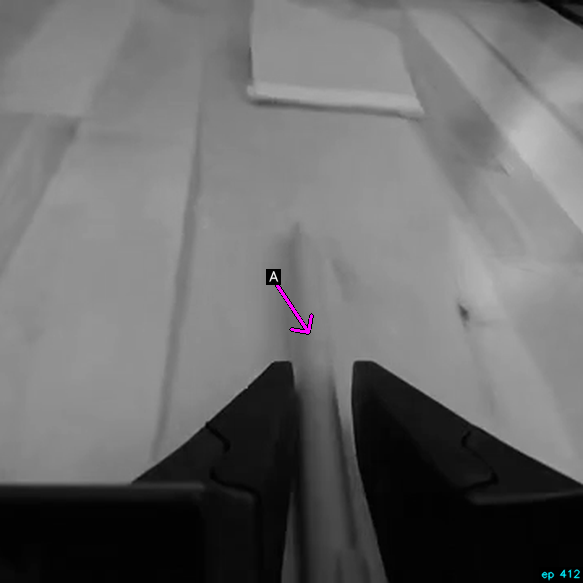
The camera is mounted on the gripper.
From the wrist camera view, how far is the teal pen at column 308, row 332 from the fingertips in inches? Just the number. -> 0.8
